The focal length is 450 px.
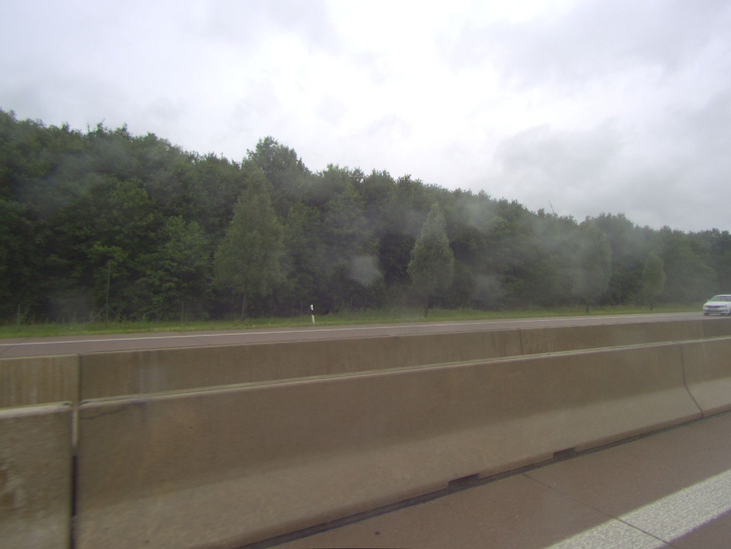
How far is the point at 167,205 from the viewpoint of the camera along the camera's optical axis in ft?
130

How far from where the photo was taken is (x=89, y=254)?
34402 millimetres

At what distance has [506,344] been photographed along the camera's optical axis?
705cm

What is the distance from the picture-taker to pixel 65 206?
3492 cm

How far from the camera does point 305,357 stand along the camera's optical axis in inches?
209

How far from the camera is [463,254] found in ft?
187

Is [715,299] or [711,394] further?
[715,299]

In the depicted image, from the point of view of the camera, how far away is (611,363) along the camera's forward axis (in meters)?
4.62

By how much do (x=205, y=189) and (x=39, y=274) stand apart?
57.9ft

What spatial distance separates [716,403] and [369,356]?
414 centimetres

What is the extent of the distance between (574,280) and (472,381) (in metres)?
55.3

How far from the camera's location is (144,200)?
38114 millimetres

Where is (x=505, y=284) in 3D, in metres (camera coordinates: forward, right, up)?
(57.64, 17.79, -1.24)

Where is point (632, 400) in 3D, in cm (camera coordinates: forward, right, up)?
(470, 277, -126)

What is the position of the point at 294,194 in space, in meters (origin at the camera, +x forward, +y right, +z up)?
(56.07, -8.90, 9.57)

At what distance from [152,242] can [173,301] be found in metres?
5.16

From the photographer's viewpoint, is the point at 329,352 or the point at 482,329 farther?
the point at 482,329

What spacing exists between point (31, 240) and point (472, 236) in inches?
1739

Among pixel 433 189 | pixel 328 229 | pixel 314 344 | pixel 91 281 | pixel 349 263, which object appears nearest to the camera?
pixel 314 344

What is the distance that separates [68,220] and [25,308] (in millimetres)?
7480

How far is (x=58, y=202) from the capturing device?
3696 cm

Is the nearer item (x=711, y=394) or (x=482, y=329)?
(x=711, y=394)

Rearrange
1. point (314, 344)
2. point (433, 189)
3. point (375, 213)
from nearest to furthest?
point (314, 344) < point (375, 213) < point (433, 189)
